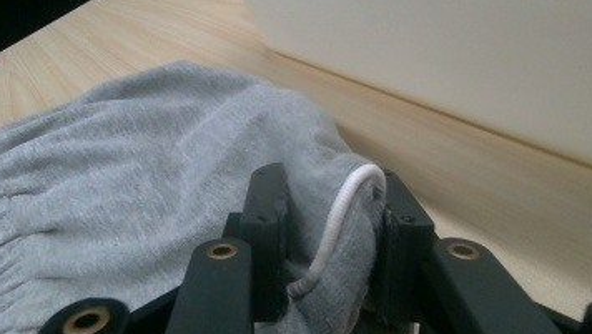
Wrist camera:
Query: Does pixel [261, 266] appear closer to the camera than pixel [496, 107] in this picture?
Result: Yes.
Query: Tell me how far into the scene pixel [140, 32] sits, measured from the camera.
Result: 331 mm.
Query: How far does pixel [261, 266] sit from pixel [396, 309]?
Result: 31 mm.
